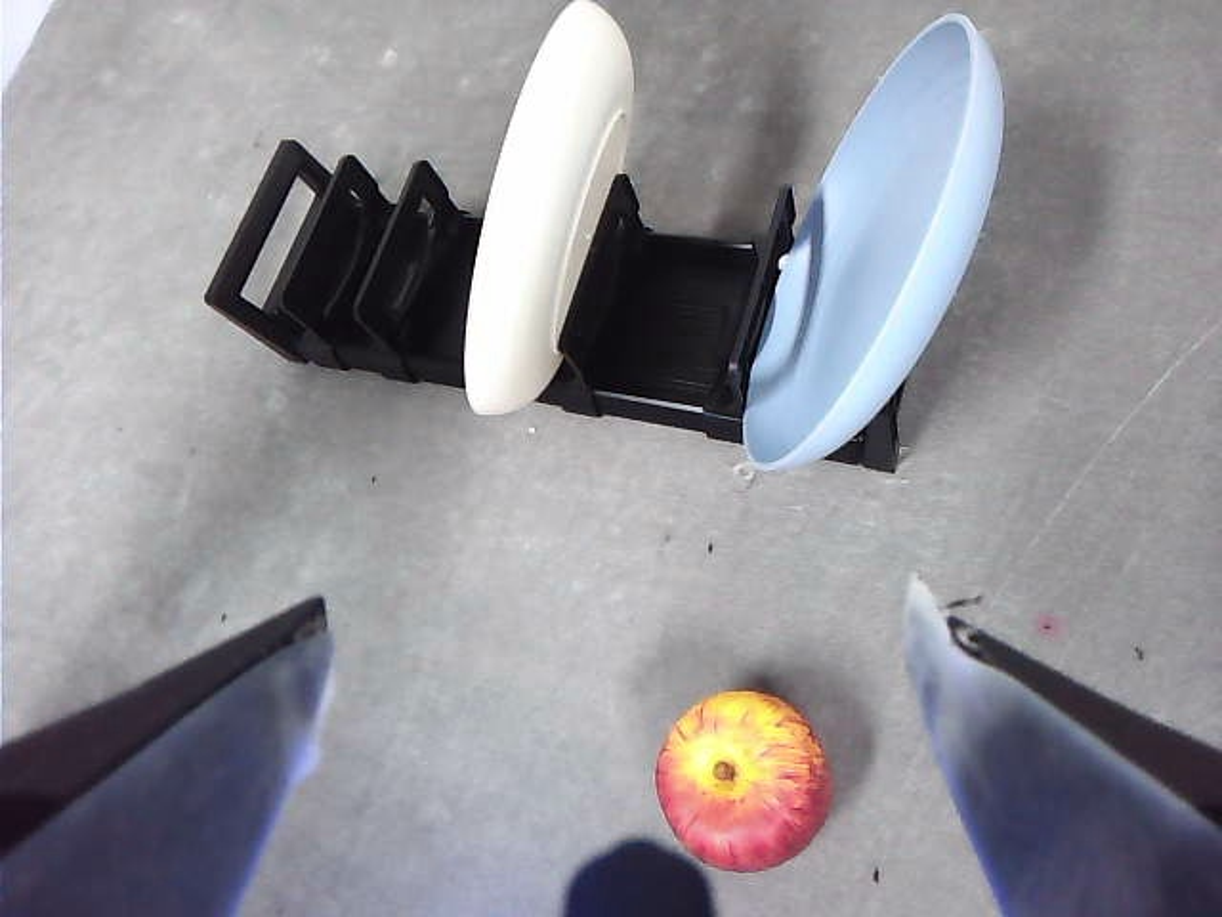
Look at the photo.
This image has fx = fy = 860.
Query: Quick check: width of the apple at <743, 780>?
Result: around 6.9 cm
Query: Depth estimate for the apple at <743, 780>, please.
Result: around 34.5 cm
